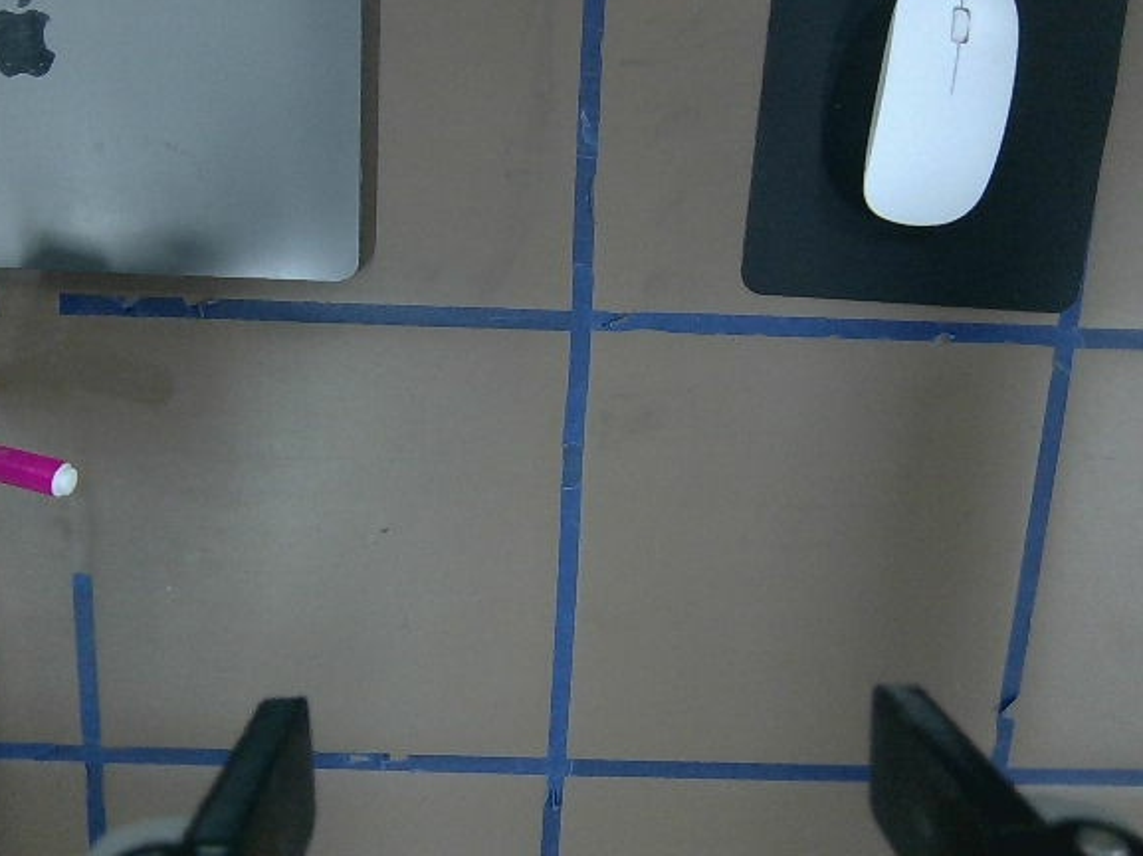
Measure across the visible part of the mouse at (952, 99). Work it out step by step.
Real span ≈ 6.0 cm
Edges: (879, 85), (1009, 111)
Span in pixels = √((1009 - 879)² + (111 - 85)²) = 133 px
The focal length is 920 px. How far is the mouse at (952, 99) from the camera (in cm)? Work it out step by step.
Distance from the camera = focal length × real span / span in pixels = 920 × 6.0 / 133 = 41.5 cm
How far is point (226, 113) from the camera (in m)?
0.417
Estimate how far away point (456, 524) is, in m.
0.461
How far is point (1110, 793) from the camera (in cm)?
49.7
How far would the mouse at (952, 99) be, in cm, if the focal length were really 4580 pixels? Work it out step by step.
Distance from the camera = focal length × real span / span in pixels = 4580 × 6.0 / 133 = 206.6 cm
